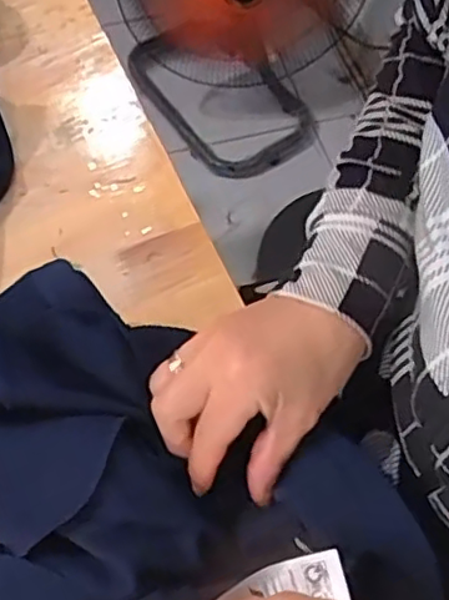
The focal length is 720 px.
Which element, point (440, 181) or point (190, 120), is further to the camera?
point (190, 120)

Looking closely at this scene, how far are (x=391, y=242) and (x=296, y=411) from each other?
102 mm

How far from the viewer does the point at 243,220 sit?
141.8cm

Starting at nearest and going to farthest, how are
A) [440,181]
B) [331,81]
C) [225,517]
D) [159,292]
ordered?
1. [440,181]
2. [225,517]
3. [159,292]
4. [331,81]

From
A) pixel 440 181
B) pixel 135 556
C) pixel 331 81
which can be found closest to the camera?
pixel 440 181

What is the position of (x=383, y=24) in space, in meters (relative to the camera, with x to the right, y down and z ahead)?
(0.311, -0.538, 1.462)

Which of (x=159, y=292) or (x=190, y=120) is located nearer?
(x=159, y=292)

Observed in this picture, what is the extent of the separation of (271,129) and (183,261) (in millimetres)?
1073

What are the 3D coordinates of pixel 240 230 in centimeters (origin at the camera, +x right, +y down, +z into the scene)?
(3.0, -13.4, 141.0)

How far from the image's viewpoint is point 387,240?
1.253 ft

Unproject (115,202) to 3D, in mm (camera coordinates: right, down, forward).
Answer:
(-78, -68, 516)

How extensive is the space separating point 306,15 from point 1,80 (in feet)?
3.246

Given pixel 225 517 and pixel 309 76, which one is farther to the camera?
pixel 309 76

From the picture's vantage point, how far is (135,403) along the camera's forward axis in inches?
14.64

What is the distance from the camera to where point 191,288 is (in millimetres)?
484

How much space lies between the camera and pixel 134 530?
340 millimetres

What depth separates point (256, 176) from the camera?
1457 millimetres

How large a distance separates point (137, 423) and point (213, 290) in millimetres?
139

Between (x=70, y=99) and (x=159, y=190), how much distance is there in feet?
0.356

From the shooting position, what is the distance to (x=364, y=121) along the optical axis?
425 millimetres

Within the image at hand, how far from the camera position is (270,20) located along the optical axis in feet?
4.432

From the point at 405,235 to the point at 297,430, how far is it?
11.8 centimetres

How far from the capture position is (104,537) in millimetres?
337
